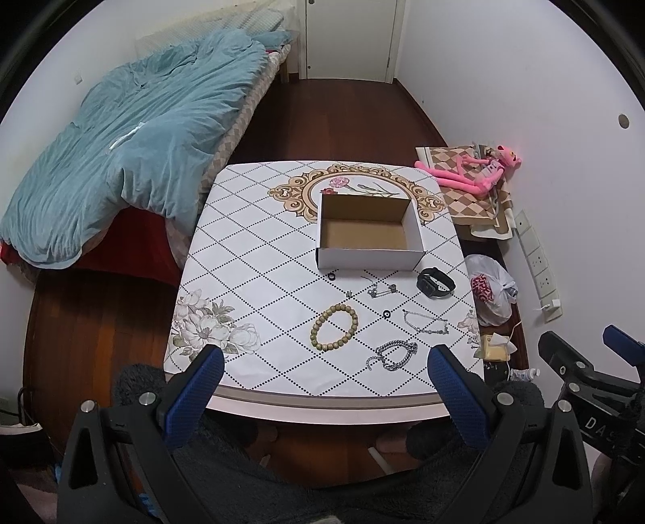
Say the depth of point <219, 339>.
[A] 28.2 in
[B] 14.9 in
[B]
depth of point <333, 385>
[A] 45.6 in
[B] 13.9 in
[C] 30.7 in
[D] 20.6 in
[B]
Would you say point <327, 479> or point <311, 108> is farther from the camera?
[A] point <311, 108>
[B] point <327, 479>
[A]
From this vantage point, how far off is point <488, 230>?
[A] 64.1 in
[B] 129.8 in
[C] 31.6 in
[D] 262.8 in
[C]
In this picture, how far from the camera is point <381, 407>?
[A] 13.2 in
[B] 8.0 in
[A]
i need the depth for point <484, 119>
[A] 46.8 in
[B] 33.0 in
[B]
